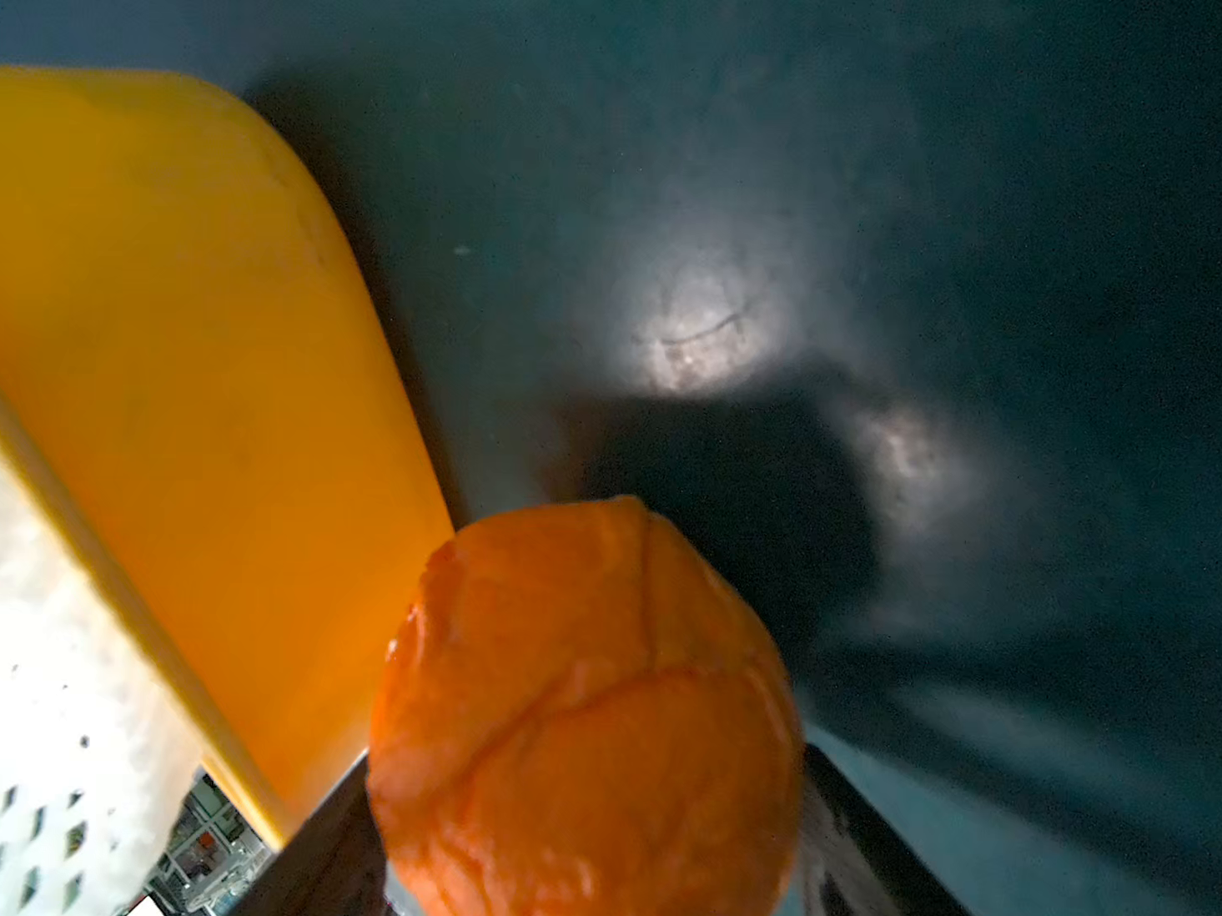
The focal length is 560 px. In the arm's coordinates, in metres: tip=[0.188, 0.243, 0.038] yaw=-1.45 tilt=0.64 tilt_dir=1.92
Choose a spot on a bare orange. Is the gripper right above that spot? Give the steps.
Bare orange: at (581, 755)
Going straight down, the gripper lands at: (678, 649)
Offset right in the image ≈ 0.005 m (as if seen from straight overhead; perspective puts the point's pixel left of the landing spot)
Offset up in the image ≈ 0.028 m (as if seen from straight overhead; perspective puts the point's pixel below the landing spot)
Image right, in the arm's axes = (cos(yaw), sin(yaw)) = (cos(-1.45), sin(-1.45)) = (0.121, -0.993)
Image up, in the arm's axes = (-sin(yaw), cos(yaw)) = (0.993, 0.121)
Move = offset right × image right + offset up × image up = 0.005 × (0.121, -0.993) + 0.028 × (0.993, 0.121) = (0.028, -0.002) m
Target = tip + move = (0.188, 0.243) + (0.028, -0.002) = (0.216, 0.241) m
Length of the move = √(0.028² + (-0.002)²) = 0.028 m
Lined up (within 0.02 m)? 0.028 ≥ 0.02, so no
